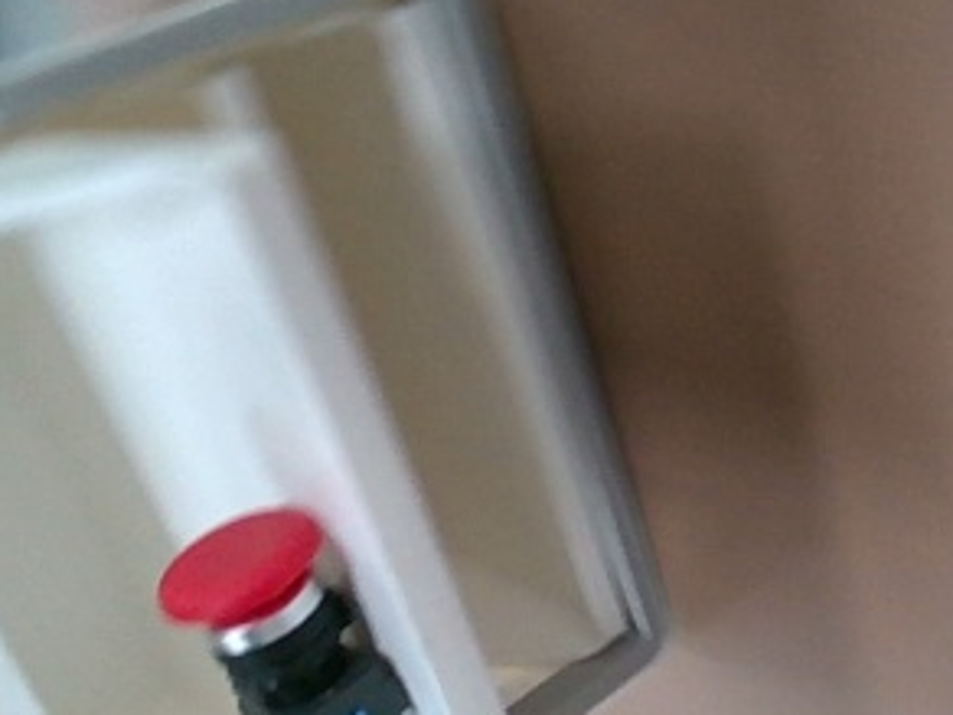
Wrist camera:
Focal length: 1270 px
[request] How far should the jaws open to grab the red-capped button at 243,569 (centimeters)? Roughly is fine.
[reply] 4cm
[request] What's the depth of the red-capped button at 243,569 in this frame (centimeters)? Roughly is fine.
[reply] 29cm
